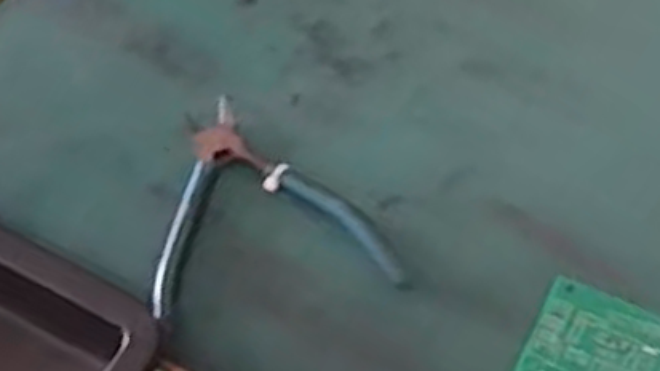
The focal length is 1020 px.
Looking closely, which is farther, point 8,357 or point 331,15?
point 331,15

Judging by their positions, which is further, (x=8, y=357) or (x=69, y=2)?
(x=69, y=2)

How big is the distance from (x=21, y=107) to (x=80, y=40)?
5.6 cm

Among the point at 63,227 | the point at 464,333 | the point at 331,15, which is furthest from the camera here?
the point at 331,15

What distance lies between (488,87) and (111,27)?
0.748ft

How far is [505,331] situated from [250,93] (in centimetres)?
20.0

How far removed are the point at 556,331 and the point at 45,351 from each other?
0.849 feet

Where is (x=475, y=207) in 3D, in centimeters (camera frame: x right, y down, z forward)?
(7.7, 1.1, 53.8)

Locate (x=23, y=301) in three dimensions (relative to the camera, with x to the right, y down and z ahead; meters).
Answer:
(-0.169, 0.064, 0.573)

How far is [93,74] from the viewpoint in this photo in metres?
0.595

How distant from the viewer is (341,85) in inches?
23.04

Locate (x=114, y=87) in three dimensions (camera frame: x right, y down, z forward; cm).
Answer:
(-12.3, -5.6, 59.0)

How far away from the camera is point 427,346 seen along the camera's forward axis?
0.495 meters

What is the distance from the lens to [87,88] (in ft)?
1.932

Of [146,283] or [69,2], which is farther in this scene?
[69,2]

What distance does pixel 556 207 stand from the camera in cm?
53.3

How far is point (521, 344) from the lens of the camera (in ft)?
1.615

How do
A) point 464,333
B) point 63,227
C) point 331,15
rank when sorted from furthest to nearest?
point 331,15
point 63,227
point 464,333

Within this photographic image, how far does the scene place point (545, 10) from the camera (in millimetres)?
603

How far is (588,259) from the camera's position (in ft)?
1.687

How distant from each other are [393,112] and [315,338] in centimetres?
14.3

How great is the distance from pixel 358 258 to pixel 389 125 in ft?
0.288

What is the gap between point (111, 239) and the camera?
53.8 cm
